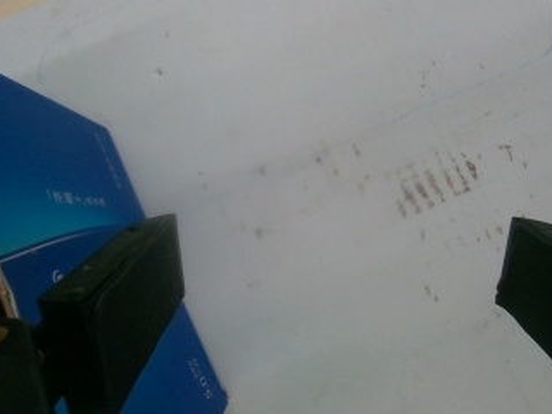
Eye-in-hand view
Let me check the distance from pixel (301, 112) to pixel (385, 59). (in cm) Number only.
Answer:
8.3
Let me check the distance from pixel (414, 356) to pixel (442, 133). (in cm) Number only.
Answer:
18.3
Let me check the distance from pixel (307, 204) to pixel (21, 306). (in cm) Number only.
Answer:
20.1
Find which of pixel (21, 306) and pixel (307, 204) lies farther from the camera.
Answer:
pixel (307, 204)
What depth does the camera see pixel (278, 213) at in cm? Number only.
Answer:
30.6
